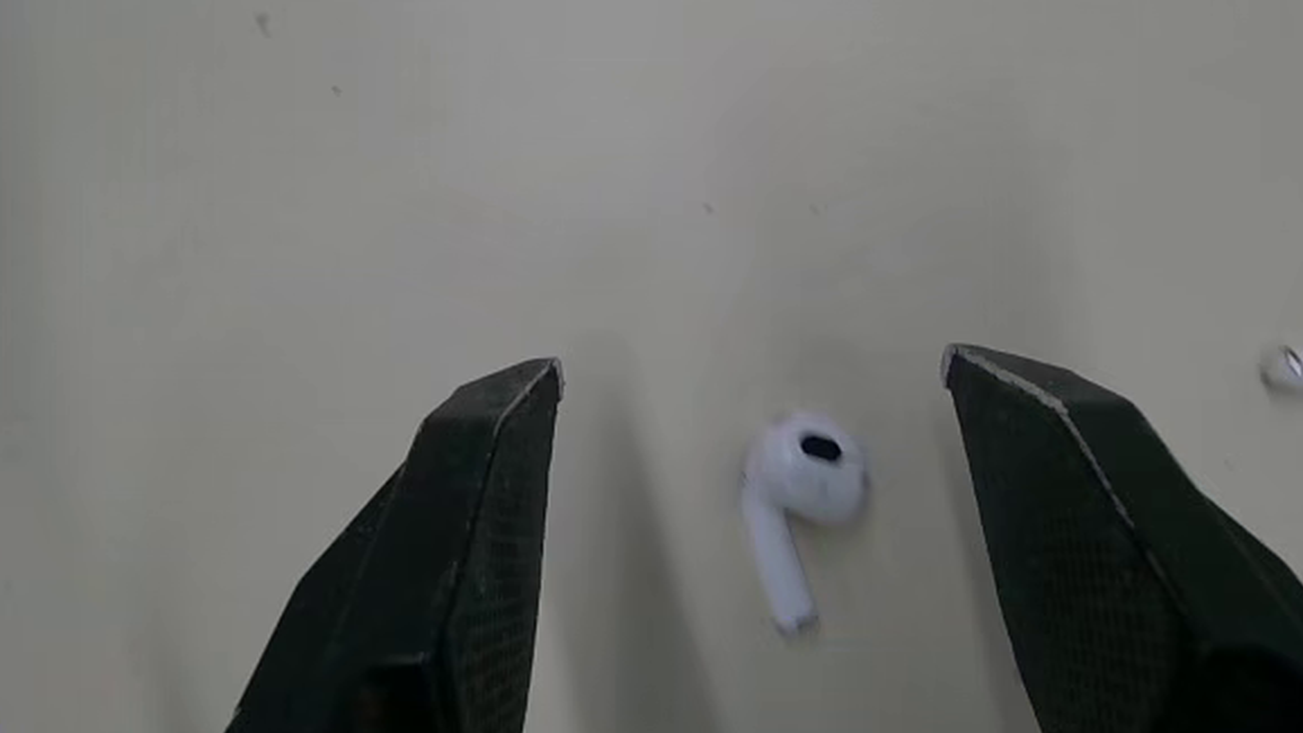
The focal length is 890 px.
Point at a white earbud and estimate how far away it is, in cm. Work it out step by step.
Position in the image: (805, 472)
Endpoints: (776, 624), (818, 416)
Span in pixels = √((818 - 776)² + (624 - 416)²) = 212 px
Actual span ≈ 2.8 cm
Distance from the camera = focal length · actual span / span in pixels = 890 · 2.8 / 212 = 11.8 cm
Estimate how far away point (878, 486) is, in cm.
12.1
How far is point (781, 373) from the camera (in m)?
0.124
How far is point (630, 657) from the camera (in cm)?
12.0
